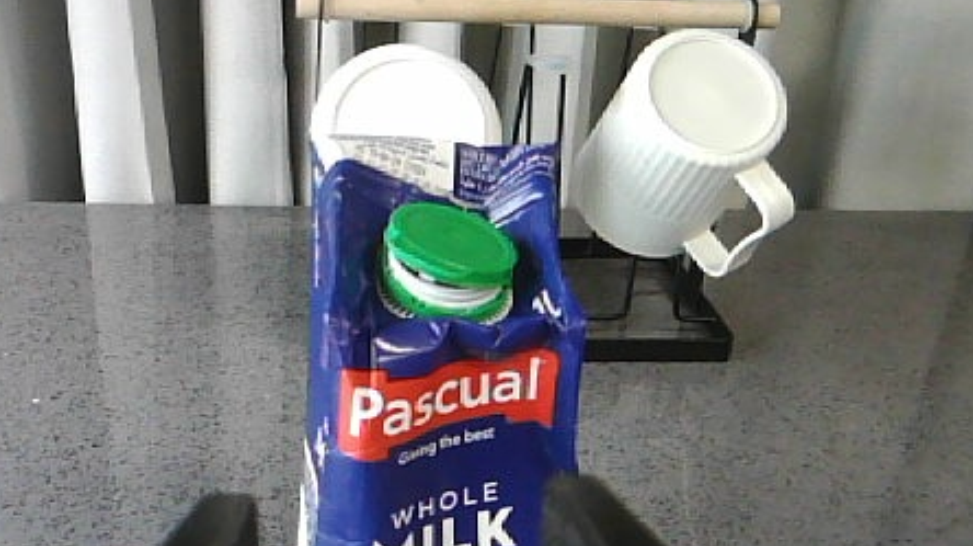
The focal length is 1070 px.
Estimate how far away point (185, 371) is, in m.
0.539
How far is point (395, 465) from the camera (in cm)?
22.9
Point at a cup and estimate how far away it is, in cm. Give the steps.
Pixel: (695, 115)
Edge pixels: (641, 255), (764, 57)
Size in pixels = sqrt((764 - 641)^2 + (255 - 57)^2) = 233 px
Real size: about 11.6 cm
Distance = focal length * real size / size in pixels = 1070 * 11.6 / 233 = 53.3 cm
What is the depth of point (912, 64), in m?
0.739
